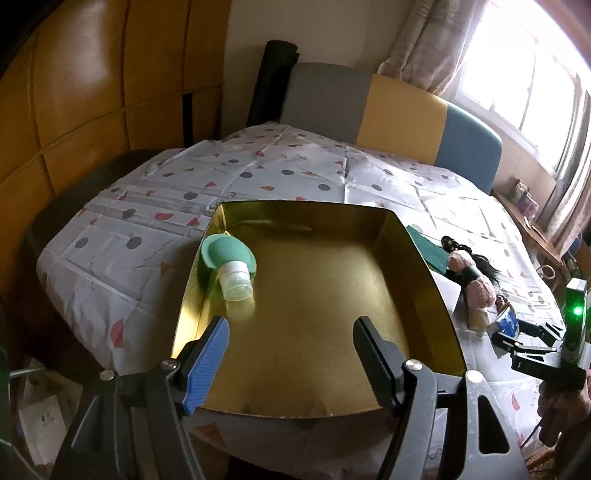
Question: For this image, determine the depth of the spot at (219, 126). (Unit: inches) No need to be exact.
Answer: 50 inches

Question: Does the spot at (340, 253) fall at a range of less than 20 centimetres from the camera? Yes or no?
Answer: No

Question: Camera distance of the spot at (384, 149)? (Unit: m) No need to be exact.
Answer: 0.88 metres

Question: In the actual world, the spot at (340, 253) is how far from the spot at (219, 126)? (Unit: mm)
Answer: 1381 millimetres

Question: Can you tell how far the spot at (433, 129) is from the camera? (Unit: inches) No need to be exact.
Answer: 30 inches

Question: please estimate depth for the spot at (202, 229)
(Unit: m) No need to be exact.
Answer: 0.35 metres

